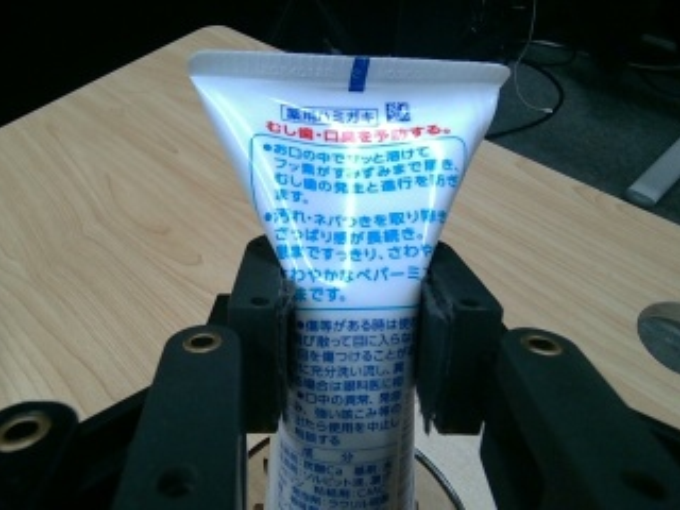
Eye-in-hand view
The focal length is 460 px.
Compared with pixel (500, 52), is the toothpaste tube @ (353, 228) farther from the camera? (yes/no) no
